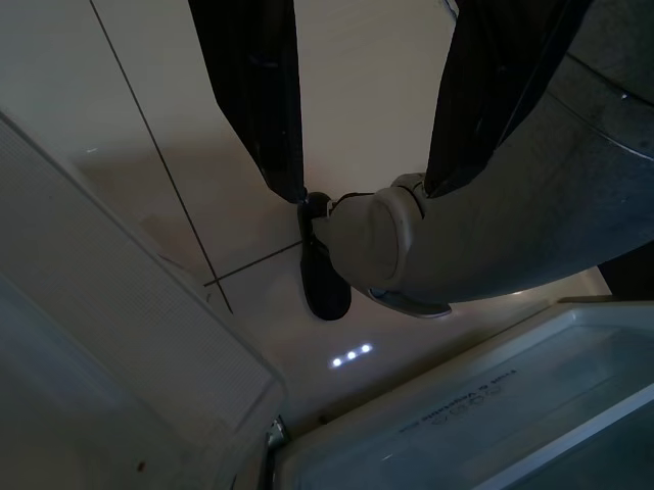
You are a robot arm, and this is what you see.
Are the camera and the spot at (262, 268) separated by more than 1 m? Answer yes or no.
no
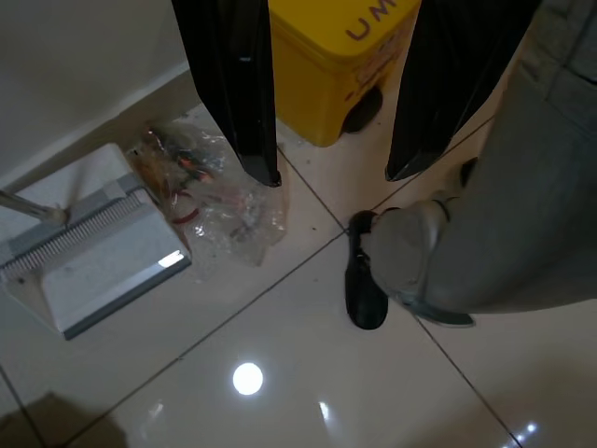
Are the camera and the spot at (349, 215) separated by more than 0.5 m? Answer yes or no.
yes
